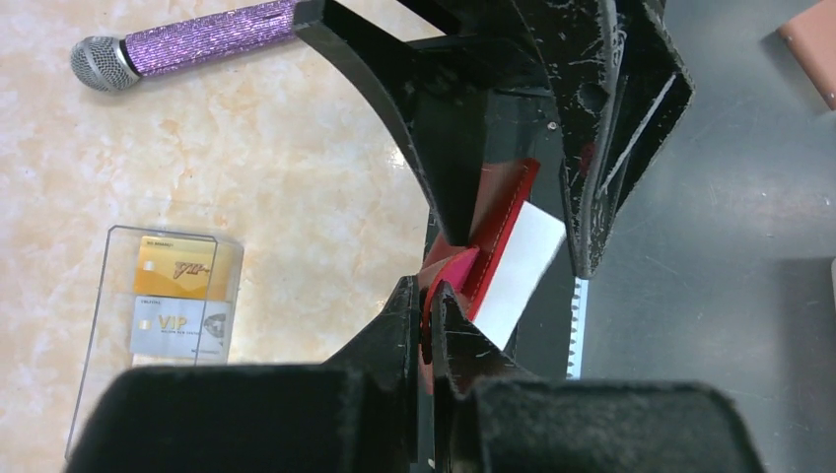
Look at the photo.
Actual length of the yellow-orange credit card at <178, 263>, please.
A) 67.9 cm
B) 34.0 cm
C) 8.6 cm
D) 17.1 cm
C) 8.6 cm

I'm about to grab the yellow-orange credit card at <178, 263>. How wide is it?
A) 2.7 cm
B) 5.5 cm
B) 5.5 cm

